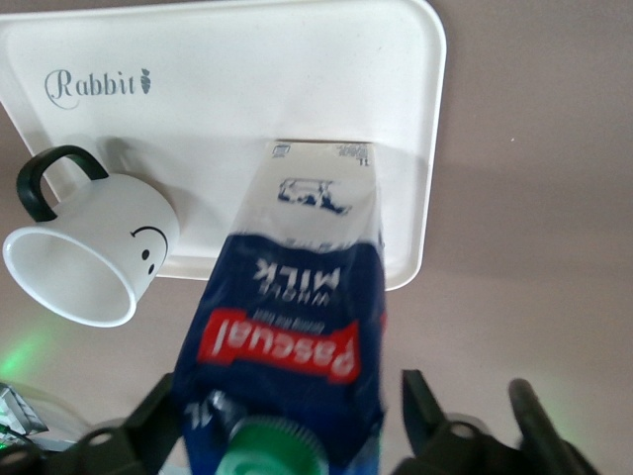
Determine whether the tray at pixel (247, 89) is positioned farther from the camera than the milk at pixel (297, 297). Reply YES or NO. YES.
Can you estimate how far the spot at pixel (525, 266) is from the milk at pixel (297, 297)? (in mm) 235 millimeters.
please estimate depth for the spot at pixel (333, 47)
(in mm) 227 millimeters.
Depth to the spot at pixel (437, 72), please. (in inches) 8.9 inches.
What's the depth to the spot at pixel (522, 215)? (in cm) 27.9 centimeters.
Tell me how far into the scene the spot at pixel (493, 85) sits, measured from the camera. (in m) 0.229 meters.
